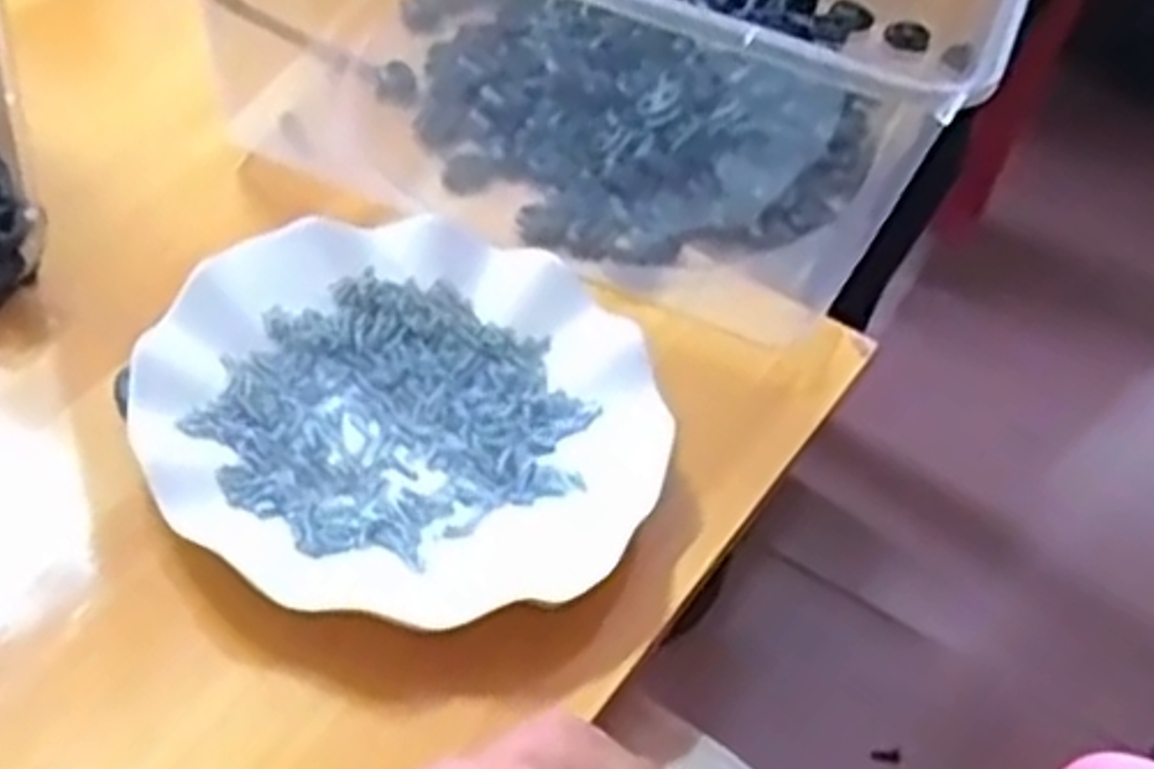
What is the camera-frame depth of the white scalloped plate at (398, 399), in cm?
48.9
